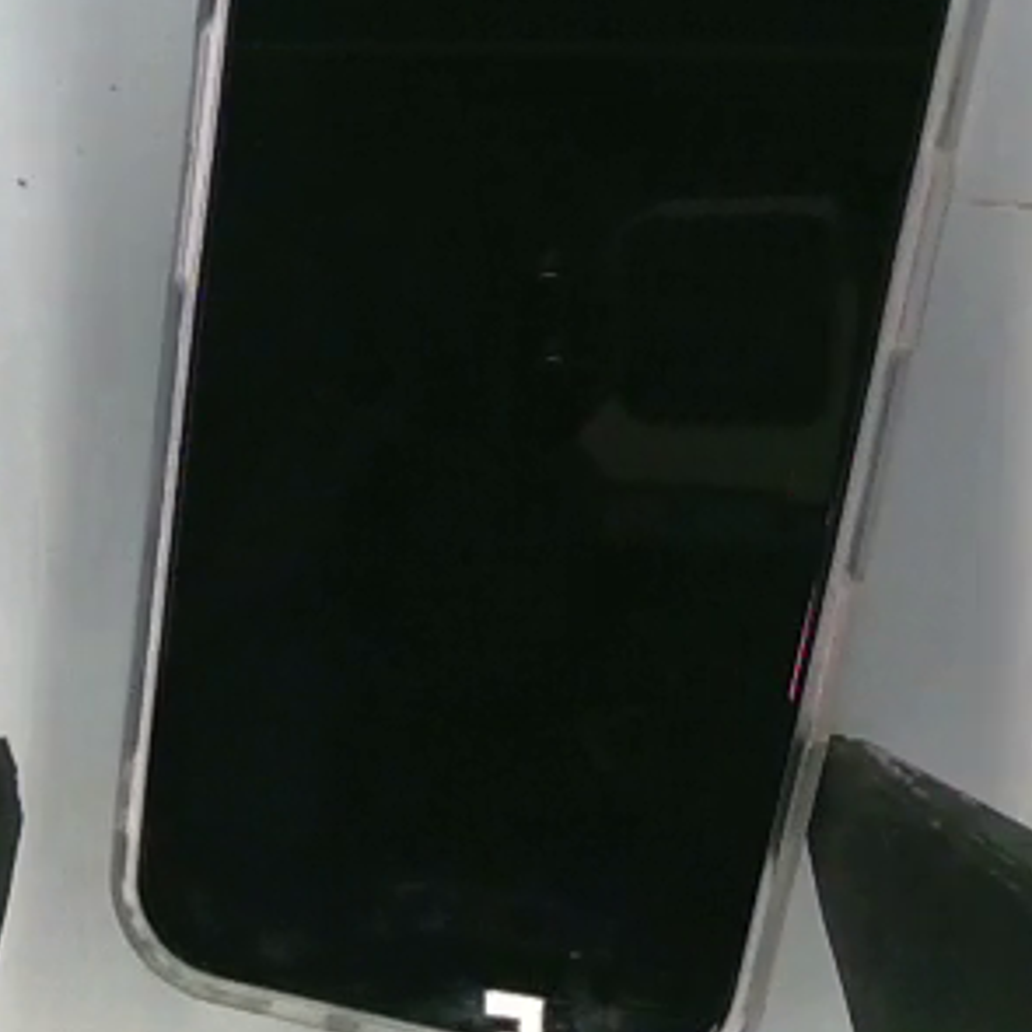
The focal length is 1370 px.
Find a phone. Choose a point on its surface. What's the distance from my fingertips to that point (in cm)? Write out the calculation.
Where the fingertips would meet: at (407, 775), depth ≈ 14.9 cm
Phone: at (585, 57), depth ≈ 13.6 cm
Ahead = object depth - fingertip depth = 13.6 - 14.9 = -1.3 cm
Right of the fingertips ≈ 1.8 cm
Down from the fingertips ≈ -7.3 cm
Total distance = √(ahead² + right² + down²) = √((-1.3)² + 1.8² + (-7.3)²) = 7.6 cm
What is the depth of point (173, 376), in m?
0.15
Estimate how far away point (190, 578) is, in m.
0.16
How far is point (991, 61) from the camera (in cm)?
13.7
